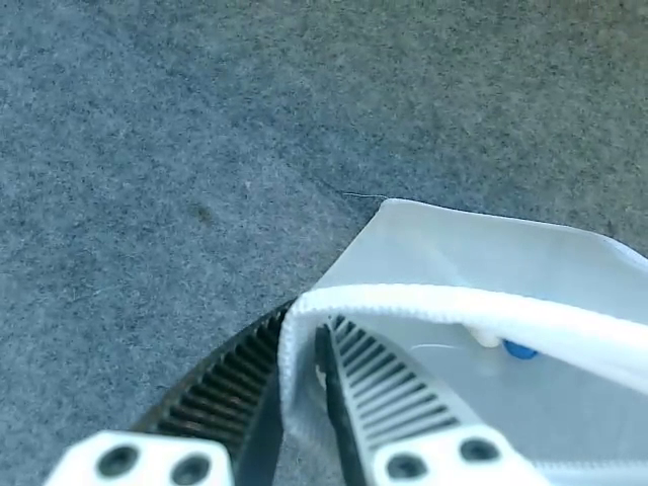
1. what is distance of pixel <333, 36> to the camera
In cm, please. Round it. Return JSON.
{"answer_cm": 32}
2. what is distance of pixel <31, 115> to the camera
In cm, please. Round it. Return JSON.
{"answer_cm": 28}
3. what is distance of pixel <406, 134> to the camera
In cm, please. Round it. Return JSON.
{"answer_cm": 30}
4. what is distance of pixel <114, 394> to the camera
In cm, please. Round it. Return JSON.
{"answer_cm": 25}
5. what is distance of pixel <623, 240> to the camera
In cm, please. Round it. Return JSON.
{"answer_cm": 30}
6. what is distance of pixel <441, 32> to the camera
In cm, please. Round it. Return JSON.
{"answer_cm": 33}
